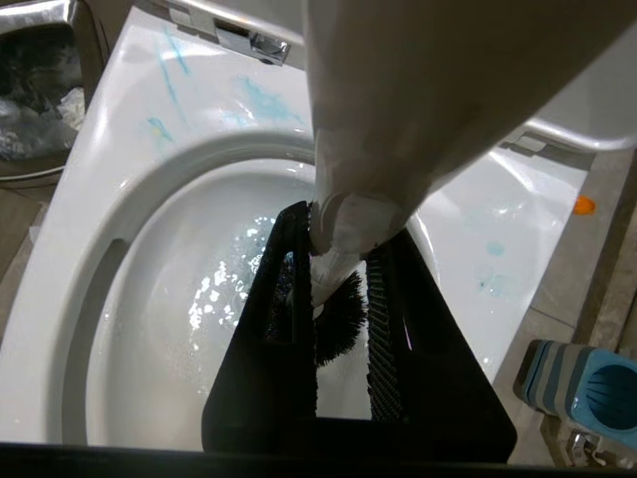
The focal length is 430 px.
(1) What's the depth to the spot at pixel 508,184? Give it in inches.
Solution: 13.6
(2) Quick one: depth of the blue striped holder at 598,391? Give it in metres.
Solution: 0.567
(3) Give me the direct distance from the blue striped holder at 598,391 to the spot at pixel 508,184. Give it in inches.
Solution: 15.3
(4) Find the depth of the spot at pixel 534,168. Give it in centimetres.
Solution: 34.6
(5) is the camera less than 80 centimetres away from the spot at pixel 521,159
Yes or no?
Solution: Yes
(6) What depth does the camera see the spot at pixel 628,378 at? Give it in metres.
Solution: 0.563
